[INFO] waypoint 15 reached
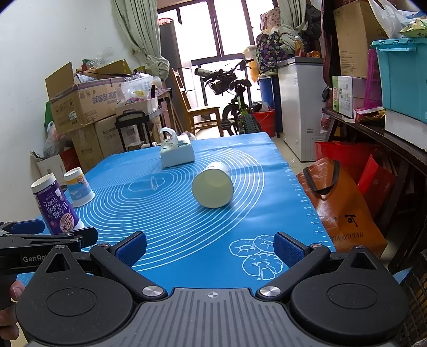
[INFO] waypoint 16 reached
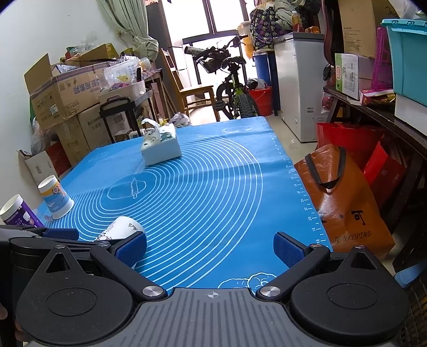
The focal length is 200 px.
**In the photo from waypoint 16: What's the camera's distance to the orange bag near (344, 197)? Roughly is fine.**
Roughly 19 inches from the viewpoint.

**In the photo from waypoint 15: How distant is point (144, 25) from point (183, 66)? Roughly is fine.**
roughly 32 inches

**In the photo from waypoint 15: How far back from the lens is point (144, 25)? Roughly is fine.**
That's 56 inches.

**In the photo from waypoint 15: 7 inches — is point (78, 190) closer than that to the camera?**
no

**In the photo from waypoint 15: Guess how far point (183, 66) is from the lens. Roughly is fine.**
86 inches from the camera.

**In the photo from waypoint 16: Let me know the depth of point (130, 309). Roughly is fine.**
Looks like 2 inches.

